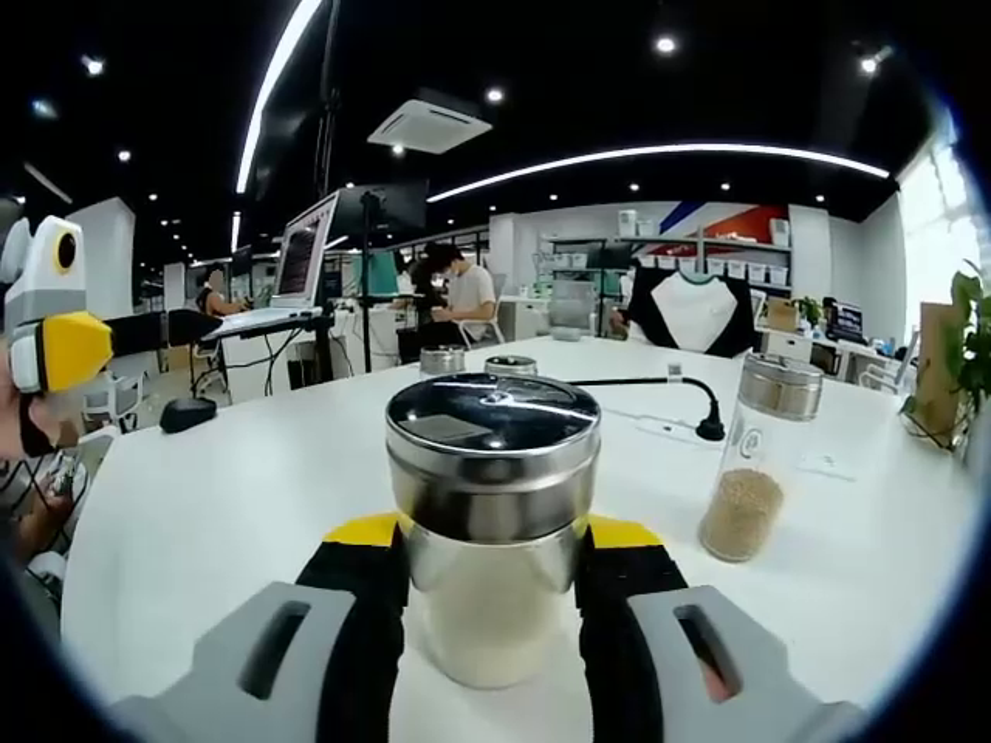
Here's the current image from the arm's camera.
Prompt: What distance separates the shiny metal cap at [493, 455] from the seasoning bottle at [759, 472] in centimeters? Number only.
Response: 16.0

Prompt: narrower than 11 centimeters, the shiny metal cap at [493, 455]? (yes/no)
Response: yes

